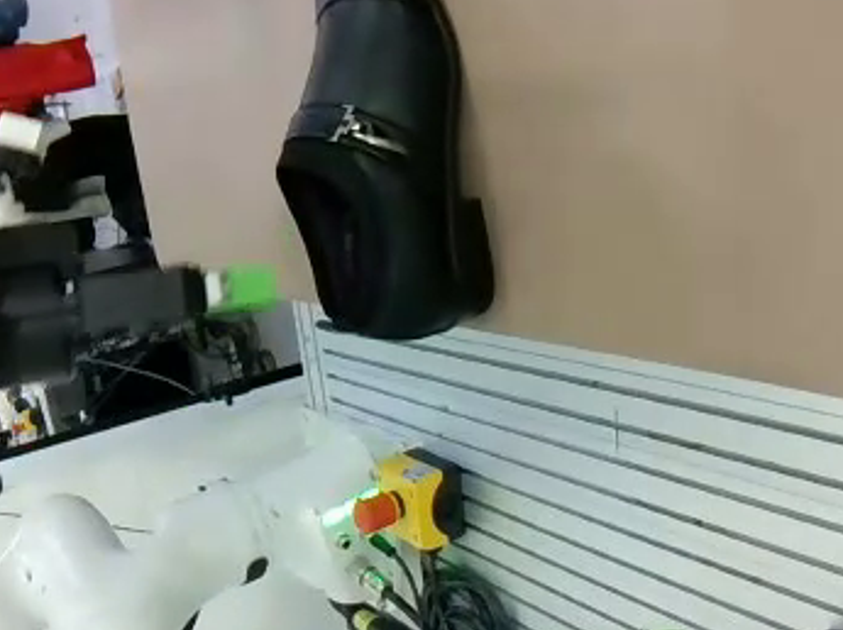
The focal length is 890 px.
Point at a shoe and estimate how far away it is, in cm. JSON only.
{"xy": [392, 230], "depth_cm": 48.7}
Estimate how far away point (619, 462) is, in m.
0.681
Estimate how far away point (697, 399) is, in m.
0.594
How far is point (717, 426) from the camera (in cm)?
58.5
